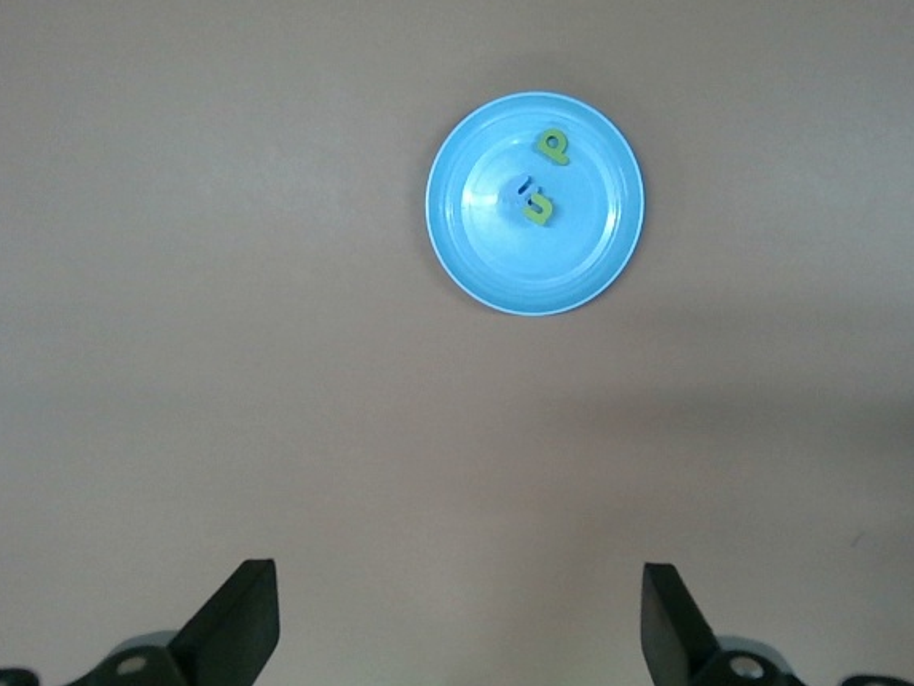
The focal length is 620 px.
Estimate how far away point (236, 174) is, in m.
0.596
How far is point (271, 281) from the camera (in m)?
0.616
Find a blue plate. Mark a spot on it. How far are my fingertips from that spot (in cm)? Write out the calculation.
Where the fingertips would meet: at (459, 598), depth ≈ 16.4 cm
Blue plate: at (476, 248), depth ≈ 59.4 cm
Ahead = object depth - fingertip depth = 59.4 - 16.4 = 43.0 cm
Right of the fingertips ≈ -1.1 cm
Down from the fingertips ≈ -17.4 cm
Distance = √(ahead² + right² + down²) = √(43.0² + (-1.1)² + (-17.4)²) = 46.4 cm
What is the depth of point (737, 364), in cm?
61.6
